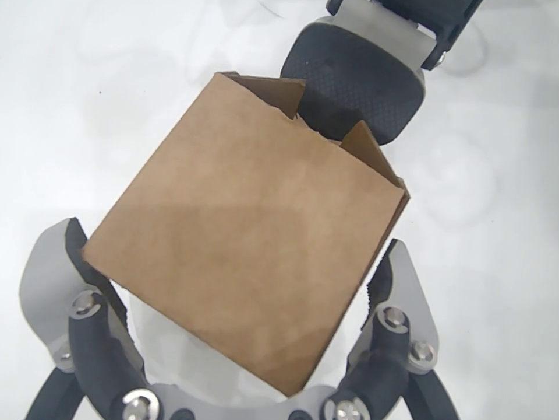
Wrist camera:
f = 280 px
Camera distance of the cardboard seen at column 251, row 228?
Options: 7.2 inches | 14.5 inches | 3.6 inches | 1.8 inches
-> 3.6 inches
need width of the cardboard seen at column 251, row 228
Options: 3.3 inches | 7.0 inches
-> 3.3 inches
